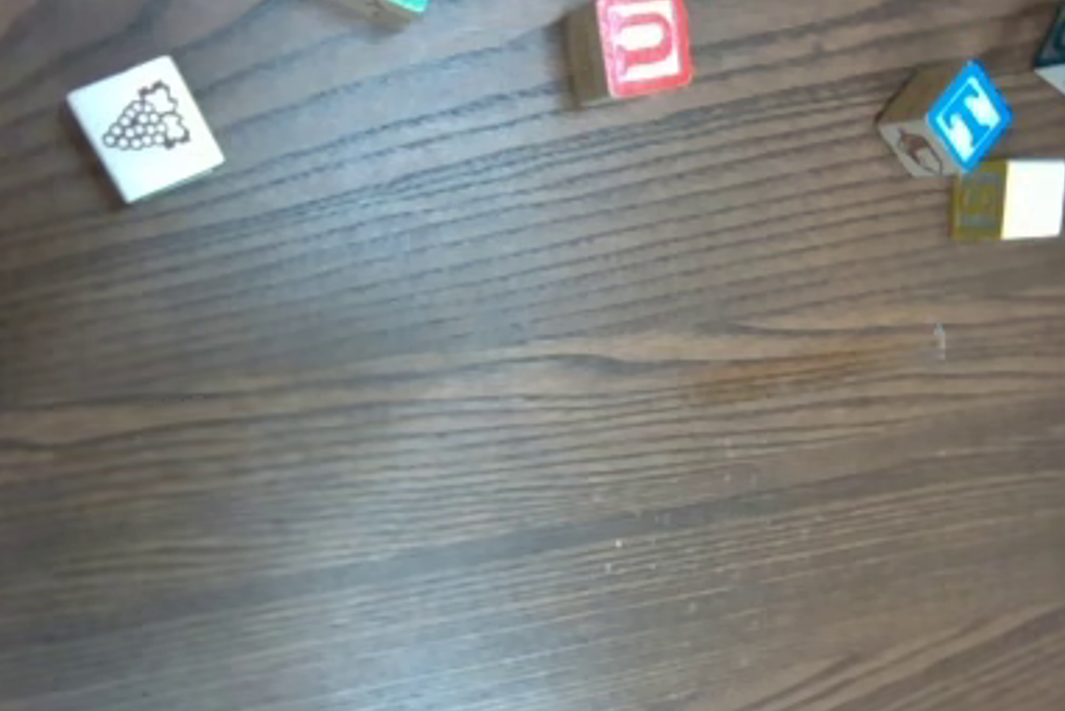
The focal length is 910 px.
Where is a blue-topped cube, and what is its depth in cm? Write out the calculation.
Location: (943, 121)
Edge pixels: (912, 76), (977, 163)
Apparent size = sqrt((977 - 912)^2 + (163 - 76)^2) = 109 px
True size: about 4.3 cm
Depth = focal length * true size / apparent size = 910 * 4.3 / 109 = 35.9 cm
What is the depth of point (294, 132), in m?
0.289
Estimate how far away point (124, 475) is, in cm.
29.8
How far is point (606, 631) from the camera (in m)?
0.380
